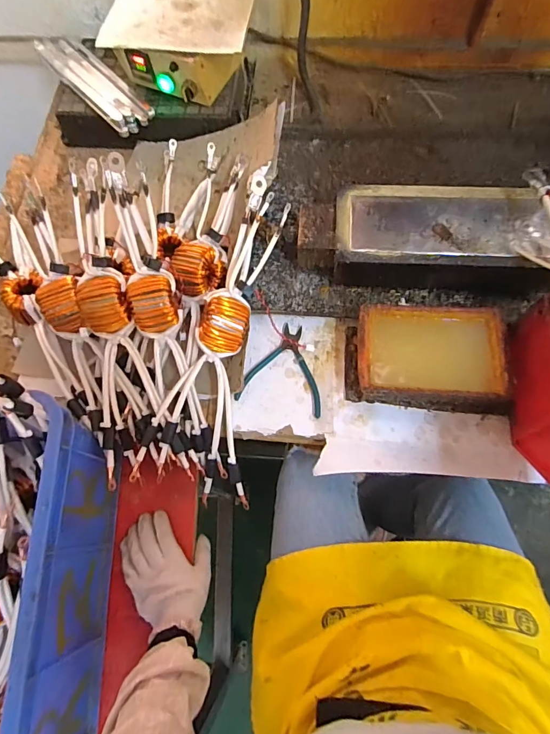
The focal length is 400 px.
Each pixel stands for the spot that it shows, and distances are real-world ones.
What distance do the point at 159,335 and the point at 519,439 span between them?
542 mm

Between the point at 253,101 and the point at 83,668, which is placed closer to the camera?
the point at 83,668

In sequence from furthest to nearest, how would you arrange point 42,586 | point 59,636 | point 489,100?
1. point 489,100
2. point 59,636
3. point 42,586

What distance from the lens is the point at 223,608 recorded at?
1021 mm

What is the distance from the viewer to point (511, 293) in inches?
24.67

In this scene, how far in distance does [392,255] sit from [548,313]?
8.60 inches

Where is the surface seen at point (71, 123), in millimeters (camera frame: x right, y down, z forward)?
(-408, -490, 824)

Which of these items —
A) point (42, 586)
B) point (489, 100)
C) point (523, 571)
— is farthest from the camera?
point (489, 100)

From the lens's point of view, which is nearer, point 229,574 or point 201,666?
point 201,666

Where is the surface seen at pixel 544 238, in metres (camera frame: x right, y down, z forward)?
(0.395, -0.188, 0.581)

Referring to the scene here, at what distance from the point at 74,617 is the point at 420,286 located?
0.69 metres

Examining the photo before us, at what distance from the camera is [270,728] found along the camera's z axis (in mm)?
476

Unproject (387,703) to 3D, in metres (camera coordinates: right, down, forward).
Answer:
(0.122, 0.362, 0.430)

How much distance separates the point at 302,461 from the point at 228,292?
0.28m

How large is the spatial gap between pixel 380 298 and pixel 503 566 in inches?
16.89

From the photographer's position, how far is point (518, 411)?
57.5 centimetres

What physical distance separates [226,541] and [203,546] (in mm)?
482

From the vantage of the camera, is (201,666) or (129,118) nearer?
(201,666)

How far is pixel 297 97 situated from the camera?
0.85 m

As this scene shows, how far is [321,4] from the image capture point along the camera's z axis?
80.5 cm

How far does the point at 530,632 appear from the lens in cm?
50.2

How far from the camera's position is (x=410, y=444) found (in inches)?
22.65

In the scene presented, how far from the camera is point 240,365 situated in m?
0.61
